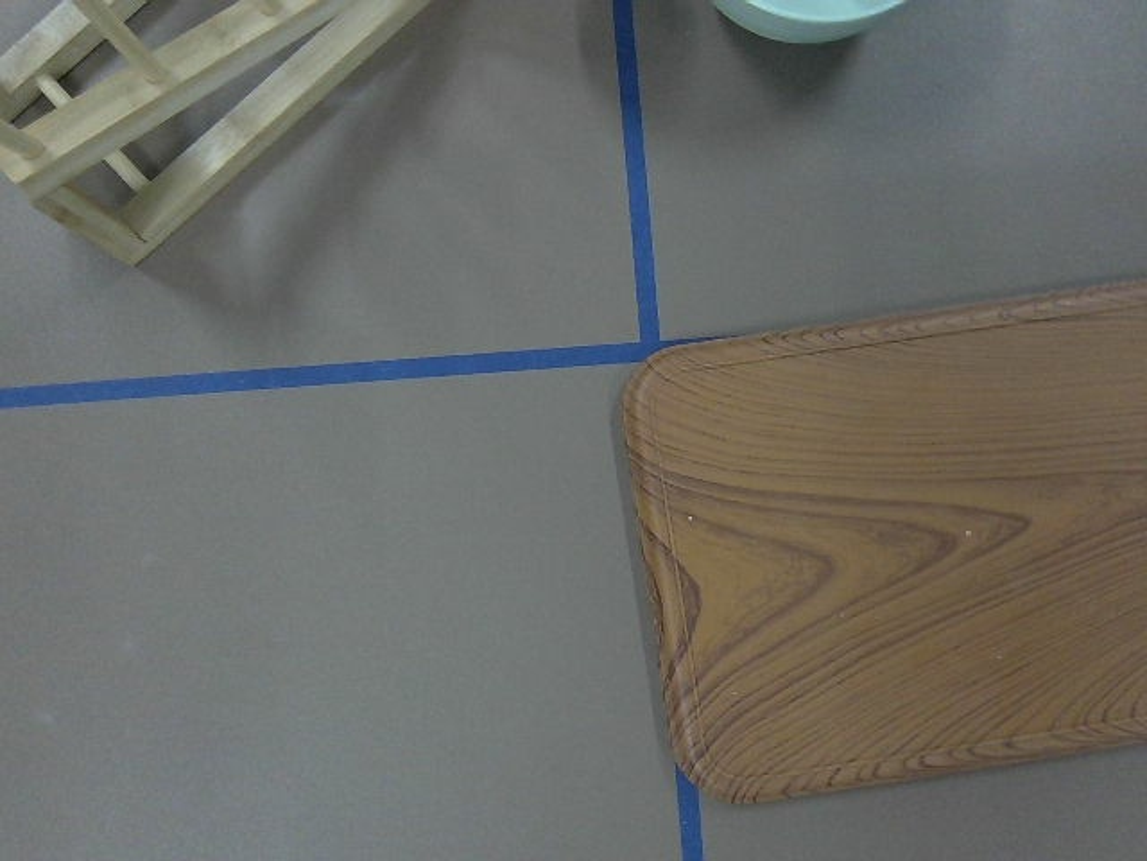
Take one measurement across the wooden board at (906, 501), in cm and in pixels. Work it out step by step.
Physical size ≈ 21.3 cm
Opposite edges: (881, 321), (945, 772)
Size in the image = √((945 - 881)² + (772 - 321)²) = 456 px
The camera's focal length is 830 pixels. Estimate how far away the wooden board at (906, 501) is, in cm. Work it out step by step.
Depth = focal length × physical size / size in the image = 830 × 21.3 / 456 = 38.8 cm
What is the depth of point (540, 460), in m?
0.41
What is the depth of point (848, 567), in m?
0.39
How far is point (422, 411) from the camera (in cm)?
41.1
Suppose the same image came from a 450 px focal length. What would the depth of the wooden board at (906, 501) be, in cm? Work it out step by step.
Depth = focal length × physical size / size in the image = 450 × 21.3 / 456 = 21.0 cm
